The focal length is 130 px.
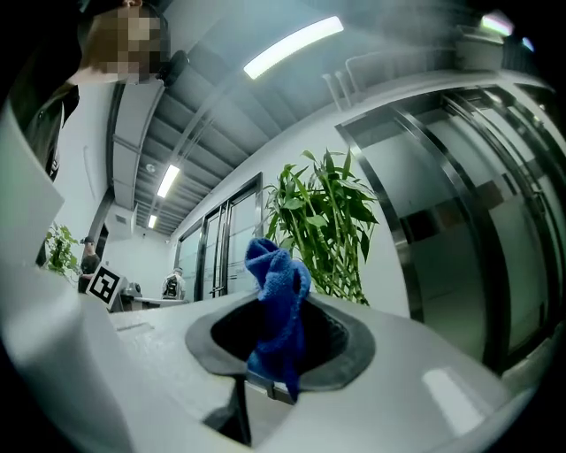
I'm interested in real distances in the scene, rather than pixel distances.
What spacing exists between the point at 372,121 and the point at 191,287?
397.5 cm

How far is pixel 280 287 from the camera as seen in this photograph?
75 millimetres

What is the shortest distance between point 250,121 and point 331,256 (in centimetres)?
225.0

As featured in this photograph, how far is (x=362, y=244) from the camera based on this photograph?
660mm

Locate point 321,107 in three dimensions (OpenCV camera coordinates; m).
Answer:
(0.551, -1.778, 1.572)

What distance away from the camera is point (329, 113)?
4.684 ft

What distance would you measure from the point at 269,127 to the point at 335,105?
1.058m

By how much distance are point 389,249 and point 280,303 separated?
0.955 metres

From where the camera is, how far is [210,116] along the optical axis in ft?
4.985

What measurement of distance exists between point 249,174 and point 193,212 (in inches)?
97.53

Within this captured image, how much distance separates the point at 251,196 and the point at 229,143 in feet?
3.690

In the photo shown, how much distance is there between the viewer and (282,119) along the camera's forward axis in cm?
174.4

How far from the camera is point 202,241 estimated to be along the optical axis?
95.62 inches

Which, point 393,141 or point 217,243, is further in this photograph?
point 217,243

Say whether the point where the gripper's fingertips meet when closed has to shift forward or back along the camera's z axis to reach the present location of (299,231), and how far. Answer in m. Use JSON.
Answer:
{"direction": "forward", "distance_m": 0.481}

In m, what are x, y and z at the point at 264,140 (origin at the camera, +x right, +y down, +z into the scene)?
(-0.340, -1.481, 2.057)

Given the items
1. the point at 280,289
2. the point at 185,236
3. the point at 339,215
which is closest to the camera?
the point at 280,289

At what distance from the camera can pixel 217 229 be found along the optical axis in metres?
2.086

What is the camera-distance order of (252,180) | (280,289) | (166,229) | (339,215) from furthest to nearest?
1. (166,229)
2. (252,180)
3. (339,215)
4. (280,289)

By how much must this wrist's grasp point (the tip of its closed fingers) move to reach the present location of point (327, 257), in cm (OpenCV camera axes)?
(18.4, 7.4, 42.2)

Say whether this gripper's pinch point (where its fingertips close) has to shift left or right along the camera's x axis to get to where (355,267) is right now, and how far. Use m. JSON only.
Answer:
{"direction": "right", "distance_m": 0.299}

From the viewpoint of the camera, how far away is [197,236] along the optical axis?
2.754 metres

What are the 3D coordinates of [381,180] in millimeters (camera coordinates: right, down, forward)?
(778, -371, 905)

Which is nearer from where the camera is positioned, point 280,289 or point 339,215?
point 280,289

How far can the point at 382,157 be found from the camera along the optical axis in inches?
37.28

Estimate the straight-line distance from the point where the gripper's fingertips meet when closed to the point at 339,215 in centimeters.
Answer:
48.8
